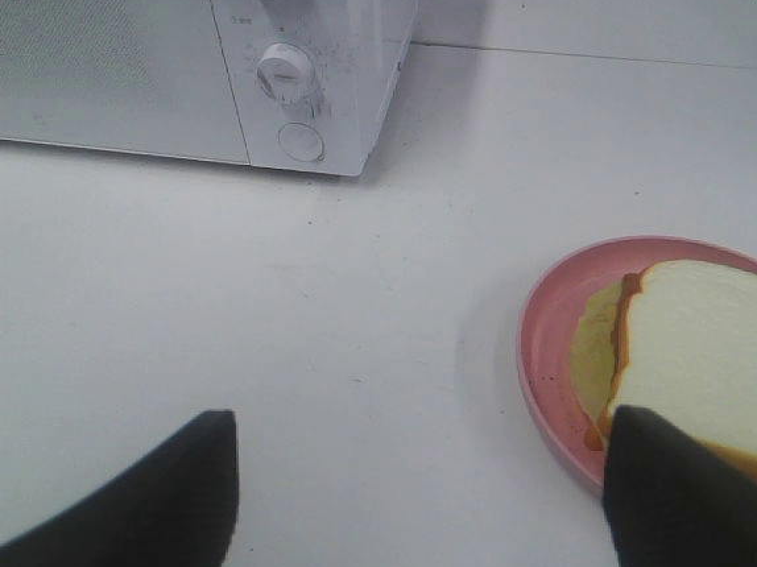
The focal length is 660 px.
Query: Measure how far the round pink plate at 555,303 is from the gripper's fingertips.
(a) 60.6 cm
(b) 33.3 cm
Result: b
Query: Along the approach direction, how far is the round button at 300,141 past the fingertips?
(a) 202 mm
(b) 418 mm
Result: b
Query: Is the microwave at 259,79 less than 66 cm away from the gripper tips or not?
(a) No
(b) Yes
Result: b
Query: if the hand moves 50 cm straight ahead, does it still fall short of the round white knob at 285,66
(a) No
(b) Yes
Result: a
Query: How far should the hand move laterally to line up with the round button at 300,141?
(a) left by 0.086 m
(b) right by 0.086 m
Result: a
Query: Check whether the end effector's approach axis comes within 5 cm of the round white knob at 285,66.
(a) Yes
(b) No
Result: b
